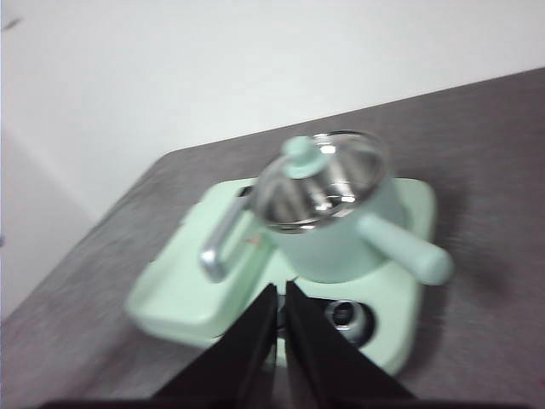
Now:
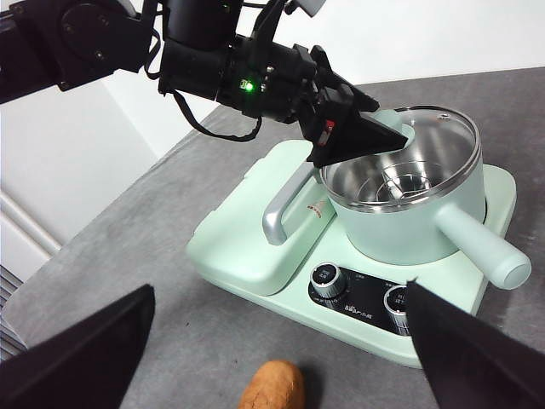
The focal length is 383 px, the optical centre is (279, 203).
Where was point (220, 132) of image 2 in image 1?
[158, 186]
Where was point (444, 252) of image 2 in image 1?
[376, 263]
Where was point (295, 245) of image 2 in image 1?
[239, 280]
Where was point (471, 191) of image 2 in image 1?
[387, 199]
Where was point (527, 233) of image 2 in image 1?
[451, 235]
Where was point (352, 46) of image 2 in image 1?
[276, 91]
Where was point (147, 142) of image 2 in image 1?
[86, 208]
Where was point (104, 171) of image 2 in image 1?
[41, 244]
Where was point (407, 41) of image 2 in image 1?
[323, 81]
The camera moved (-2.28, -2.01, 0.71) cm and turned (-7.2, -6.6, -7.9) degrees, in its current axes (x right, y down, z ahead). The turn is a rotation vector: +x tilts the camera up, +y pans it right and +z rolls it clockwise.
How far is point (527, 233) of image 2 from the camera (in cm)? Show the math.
Same point in image 1: (451, 235)
Lens distortion: small
Corrected for the turn = (451, 235) rotated by (7.2, 6.6, 7.9) degrees = (503, 215)
Parallax in x = 503 − 527 = -24 px
Pixels from centre = 503 − 279 = 224 px
Depth = (focal length × move right − pixels from centre × move ahead) / parallax = (383 × (-2.28) − 224 × 0.71) / (-24) = (-873.24 − 159.04) / (-24) = -1032.28 / (-24) = 43.0 cm
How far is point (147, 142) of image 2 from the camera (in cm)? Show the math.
Same point in image 1: (86, 208)
Lens distortion: small
Corrected for the turn = (86, 208) rotated by (7.2, 6.6, 7.9) degrees = (141, 138)
Parallax in x = 141 − 147 = -6 px, too small to triangulate
Estimated depth ≈ 163.1 cm
